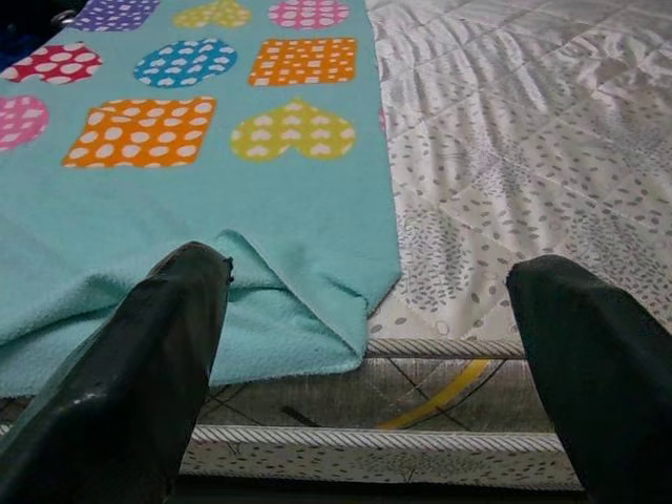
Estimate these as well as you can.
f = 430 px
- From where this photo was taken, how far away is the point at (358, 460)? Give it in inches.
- Roughly 12.9 inches.
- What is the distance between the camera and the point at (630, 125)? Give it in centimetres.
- Somewhere near 45.4 centimetres.
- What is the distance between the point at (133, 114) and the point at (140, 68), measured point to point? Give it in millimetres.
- Estimated: 120 millimetres.
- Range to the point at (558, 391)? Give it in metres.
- It's 0.083 metres away.
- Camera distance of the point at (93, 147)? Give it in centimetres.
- Roughly 44.3 centimetres.
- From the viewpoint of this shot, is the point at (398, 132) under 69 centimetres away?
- yes
